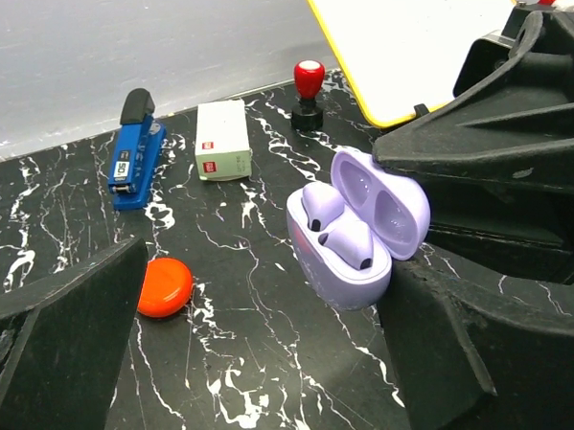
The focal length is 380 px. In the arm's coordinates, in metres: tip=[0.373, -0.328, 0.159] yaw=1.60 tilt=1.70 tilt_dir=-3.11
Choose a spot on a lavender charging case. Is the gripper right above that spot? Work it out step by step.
Lavender charging case: pixel (389, 202)
Spot straight below the gripper: (265, 393)
Error right in the picture ≈ 0.045 m
Error up in the picture ≈ -0.006 m, after correcting for the viewing angle (in raw pixels, the point is above the landing spot)
Picture right, in the arm's axes = (cos(yaw), sin(yaw)) = (cos(1.60), sin(1.60)) = (-0.029, 1.000)
Picture up, in the arm's axes = (-sin(yaw), cos(yaw)) = (-1.000, -0.029)
Move = error right × picture right + error up × picture up = 0.045 × (-0.029, 1.000) + (-0.006) × (-1.000, -0.029) = (0.005, 0.045) m
Target = tip + move = (0.373, -0.328) + (0.005, 0.045) = (0.378, -0.283) m
Length of the move = √(0.005² + 0.045²) = 0.045 m
Lined up (within 0.02 m)? 0.045 ≥ 0.02, so no
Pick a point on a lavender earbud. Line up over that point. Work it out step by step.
Lavender earbud: pixel (321, 199)
Spot straight below the gripper: (265, 393)
Error right in the picture ≈ 0.024 m
Error up in the picture ≈ -0.001 m
Picture right, in the arm's axes = (cos(yaw), sin(yaw)) = (cos(1.60), sin(1.60)) = (-0.029, 1.000)
Picture up, in the arm's axes = (-sin(yaw), cos(yaw)) = (-1.000, -0.029)
Move = error right × picture right + error up × picture up = 0.024 × (-0.029, 1.000) + (-0.001) × (-1.000, -0.029) = (0.000, 0.024) m
Target = tip + move = (0.373, -0.328) + (0.000, 0.024) = (0.373, -0.304) m
Length of the move = √(0.000² + 0.024²) = 0.024 m
Already lined up (within 0.02 m)? 0.024 ≥ 0.02, so no
